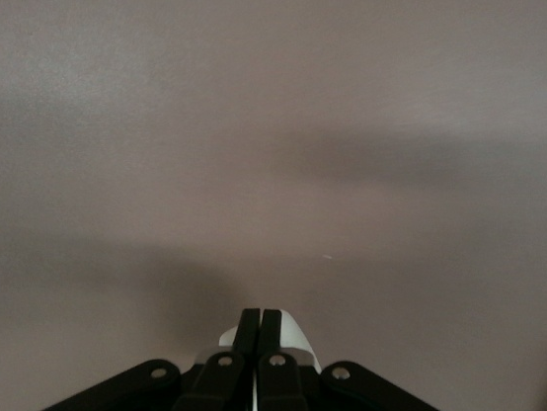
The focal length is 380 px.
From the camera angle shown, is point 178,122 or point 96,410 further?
point 178,122

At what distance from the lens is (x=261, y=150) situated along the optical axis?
22.6 centimetres

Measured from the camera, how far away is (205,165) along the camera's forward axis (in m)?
0.227

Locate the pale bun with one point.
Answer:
(295, 342)

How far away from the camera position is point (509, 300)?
0.253 meters

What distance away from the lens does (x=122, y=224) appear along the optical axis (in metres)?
0.233

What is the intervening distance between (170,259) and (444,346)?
19.3 cm

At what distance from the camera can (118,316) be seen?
24.5cm

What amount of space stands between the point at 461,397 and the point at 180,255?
0.222 m

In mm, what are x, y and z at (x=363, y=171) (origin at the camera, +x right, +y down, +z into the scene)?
(55, -21, 231)

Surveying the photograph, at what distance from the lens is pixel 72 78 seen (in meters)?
0.213

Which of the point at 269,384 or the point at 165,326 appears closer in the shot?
the point at 269,384

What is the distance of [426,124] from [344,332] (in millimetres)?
143

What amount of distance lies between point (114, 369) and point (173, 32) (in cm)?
21.4

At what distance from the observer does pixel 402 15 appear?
21.2 cm

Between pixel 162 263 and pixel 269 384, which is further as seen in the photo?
pixel 162 263

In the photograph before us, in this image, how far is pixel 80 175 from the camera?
22.5 centimetres

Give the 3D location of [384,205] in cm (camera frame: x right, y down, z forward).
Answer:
(6.9, 0.0, 23.6)
